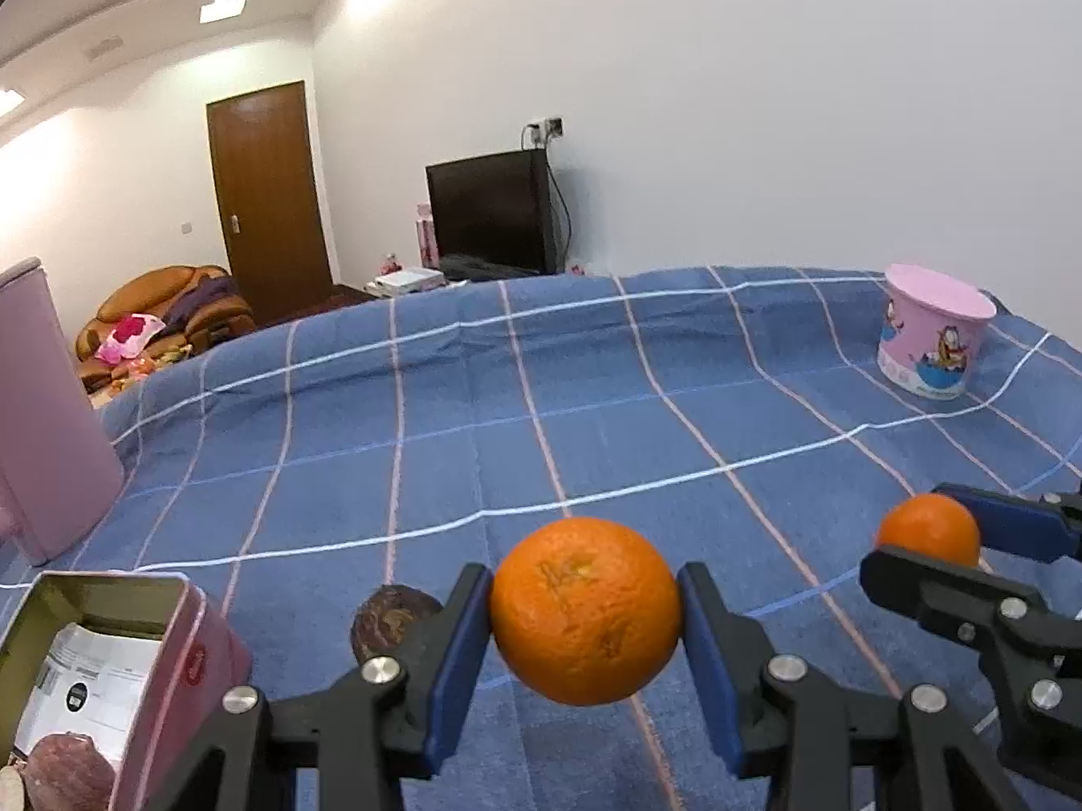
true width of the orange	4 cm
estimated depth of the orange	10 cm
